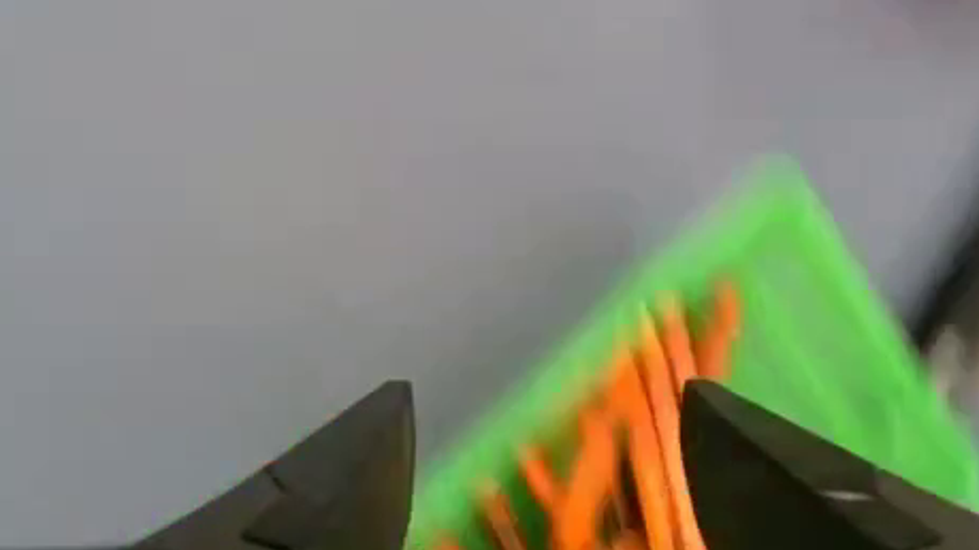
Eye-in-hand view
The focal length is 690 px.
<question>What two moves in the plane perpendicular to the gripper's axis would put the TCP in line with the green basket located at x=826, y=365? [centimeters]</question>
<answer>8.8cm to the right, 3.5cm down</answer>
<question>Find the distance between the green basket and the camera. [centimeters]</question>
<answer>20.2cm</answer>
